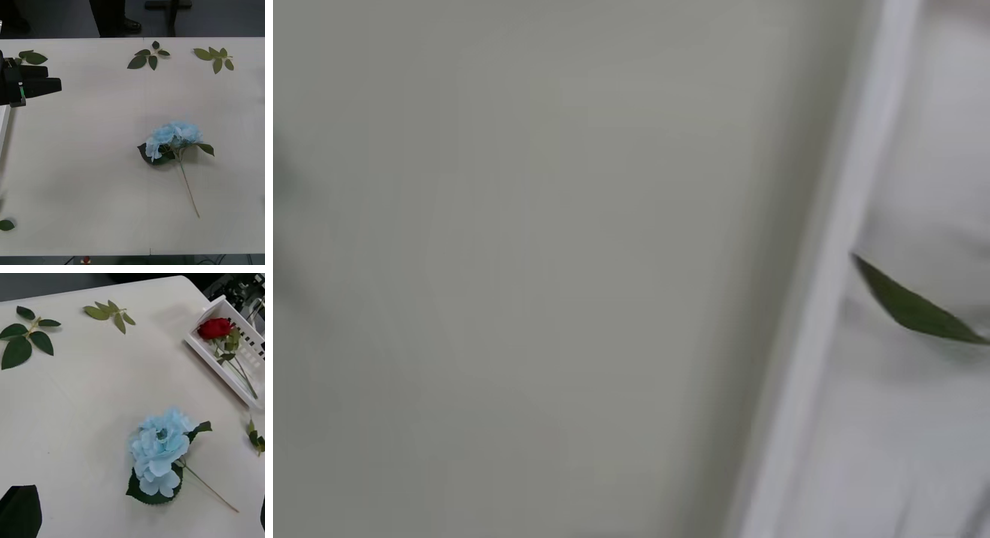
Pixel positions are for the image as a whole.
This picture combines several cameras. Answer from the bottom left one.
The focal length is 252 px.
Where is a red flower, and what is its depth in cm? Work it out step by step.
Location: (215, 328)
Edges: (213, 318), (217, 338)
Apparent span = sqrt((217 - 213)**2 + (338 - 318)**2) = 20 px
Physical span ~ 6.9 cm
Distance = focal length * physical span / apparent span = 252 * 6.9 / 20 = 86.9 cm
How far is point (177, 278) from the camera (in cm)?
109.9
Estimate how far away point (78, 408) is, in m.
0.456
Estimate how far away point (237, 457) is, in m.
0.627
